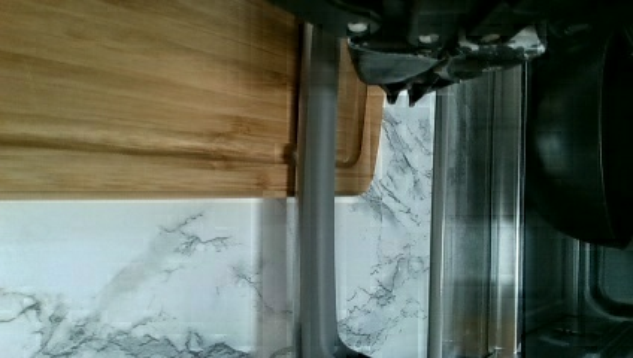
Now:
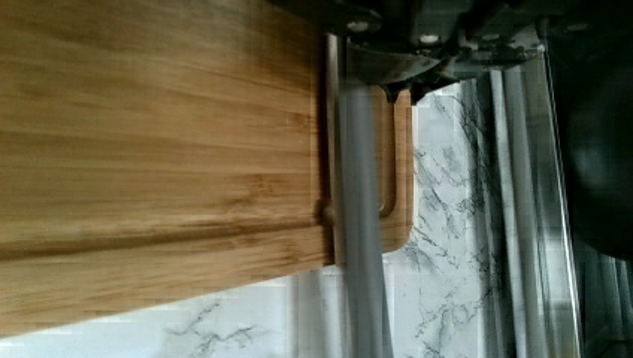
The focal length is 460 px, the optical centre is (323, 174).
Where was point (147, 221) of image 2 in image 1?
[149, 138]
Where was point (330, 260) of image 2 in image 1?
[291, 192]
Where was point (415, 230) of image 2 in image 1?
[382, 186]
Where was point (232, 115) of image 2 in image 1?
[222, 68]
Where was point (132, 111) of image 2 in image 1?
[144, 56]
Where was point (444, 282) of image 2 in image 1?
[403, 235]
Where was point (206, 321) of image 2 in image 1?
[191, 226]
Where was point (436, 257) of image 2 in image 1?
[399, 212]
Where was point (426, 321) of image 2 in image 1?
[381, 263]
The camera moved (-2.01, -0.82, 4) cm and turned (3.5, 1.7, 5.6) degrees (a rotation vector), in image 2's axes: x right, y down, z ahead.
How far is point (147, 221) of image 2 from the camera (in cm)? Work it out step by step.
In image 1: (149, 138)
Lens distortion: small
With the camera's turn undone = (149, 138) rotated by (-3.5, -1.7, -5.6) degrees = (132, 184)
Parallax in y = 184 − 221 = -37 px
Pixels from centre = 184 − 174 = 10 px
Depth = (focal length × move down − pixels from centre × move ahead) / parallax = (460 × (-0.82) − 10 × 4) / (-37) = (-377.2 − 40) / (-37) = -417.2 / (-37) = 11.3 cm
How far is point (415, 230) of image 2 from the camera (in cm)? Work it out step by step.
In image 1: (382, 186)
Lens distortion: small
With the camera's turn undone = (382, 186) rotated by (-3.5, -1.7, -5.6) degrees = (371, 209)
Parallax in x = 371 − 415 = -44 px
Pixels from centre = 371 − 323 = 48 px
Depth = (focal length × move right − pixels from centre × move ahead) / parallax = (460 × (-2.01) − 48 × 4) / (-44) = (-924.6 − 192) / (-44) = -1116.6 / (-44) = 25.4 cm
